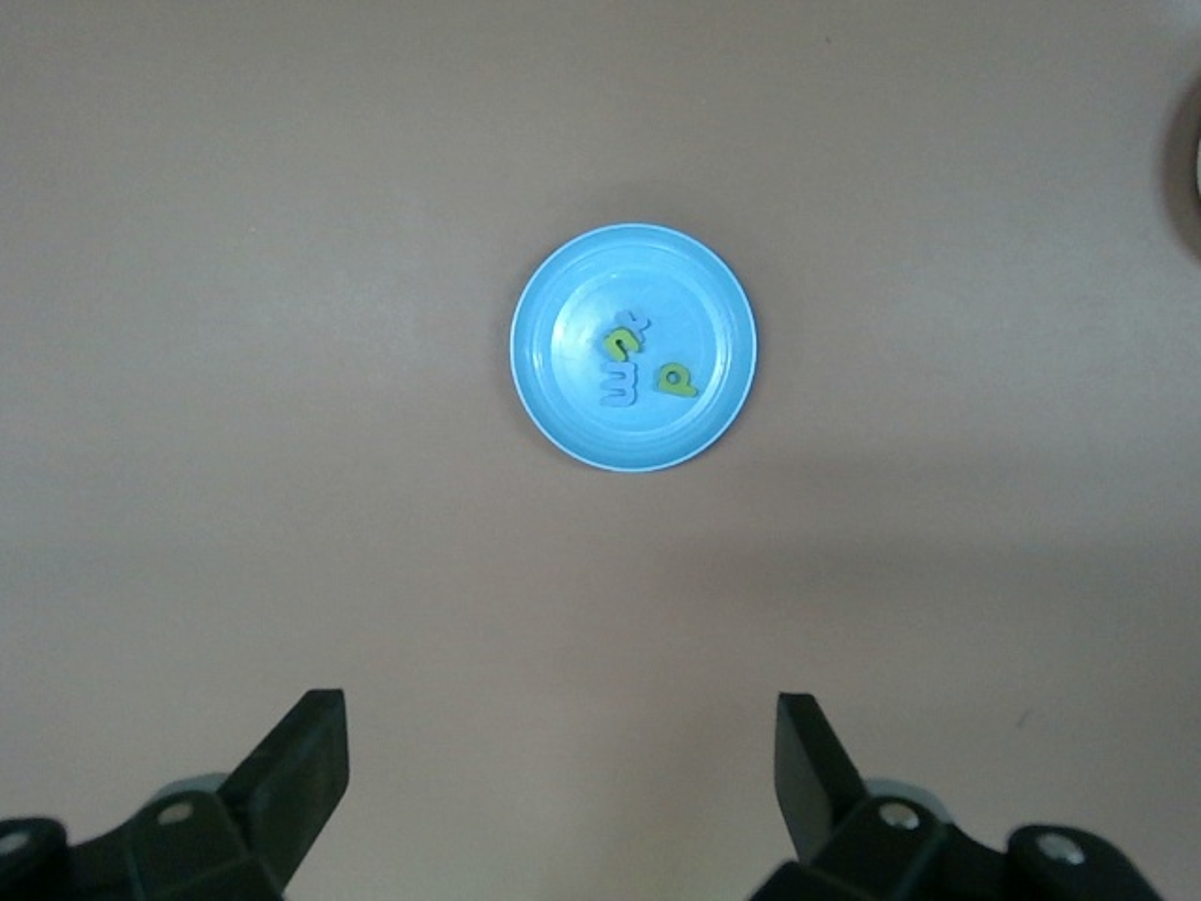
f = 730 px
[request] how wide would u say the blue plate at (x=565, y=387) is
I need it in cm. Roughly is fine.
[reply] 20 cm
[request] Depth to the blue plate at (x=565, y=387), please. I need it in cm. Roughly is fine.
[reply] 61 cm
